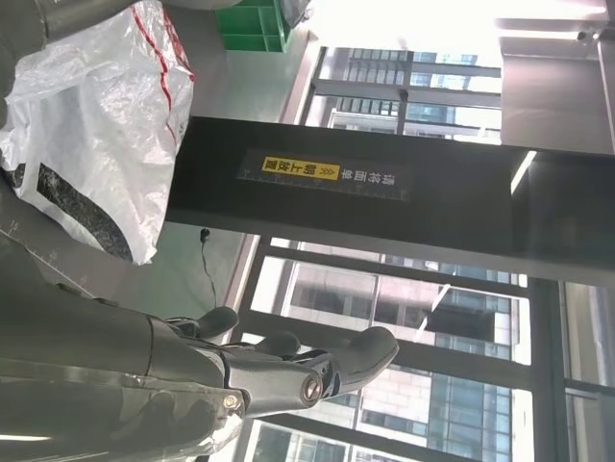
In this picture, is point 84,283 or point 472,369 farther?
point 472,369

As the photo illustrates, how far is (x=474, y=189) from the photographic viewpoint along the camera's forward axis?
45.0 cm

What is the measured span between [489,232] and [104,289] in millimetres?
398

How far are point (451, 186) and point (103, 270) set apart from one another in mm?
374

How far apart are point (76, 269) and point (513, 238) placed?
1.389 ft

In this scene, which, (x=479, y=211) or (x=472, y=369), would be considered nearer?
(x=479, y=211)

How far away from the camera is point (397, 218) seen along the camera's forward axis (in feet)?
1.46

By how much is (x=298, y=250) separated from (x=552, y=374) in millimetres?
2154

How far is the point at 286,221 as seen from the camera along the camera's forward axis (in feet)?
1.50

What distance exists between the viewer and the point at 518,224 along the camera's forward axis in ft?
1.41

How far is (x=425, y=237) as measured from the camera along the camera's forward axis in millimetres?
430

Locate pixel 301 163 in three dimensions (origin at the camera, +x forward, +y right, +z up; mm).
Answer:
(493, -8, 80)

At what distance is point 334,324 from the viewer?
11.431 feet

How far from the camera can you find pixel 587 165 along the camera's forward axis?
1.482 ft

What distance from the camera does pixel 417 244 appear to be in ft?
1.41

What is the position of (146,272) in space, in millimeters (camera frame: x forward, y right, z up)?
(490, -195, -51)

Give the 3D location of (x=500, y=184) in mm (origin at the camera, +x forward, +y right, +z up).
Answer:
(450, 204, 49)

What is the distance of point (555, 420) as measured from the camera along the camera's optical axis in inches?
103.90

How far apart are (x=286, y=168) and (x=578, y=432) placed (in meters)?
2.87

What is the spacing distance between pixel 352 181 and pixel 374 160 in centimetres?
3.8
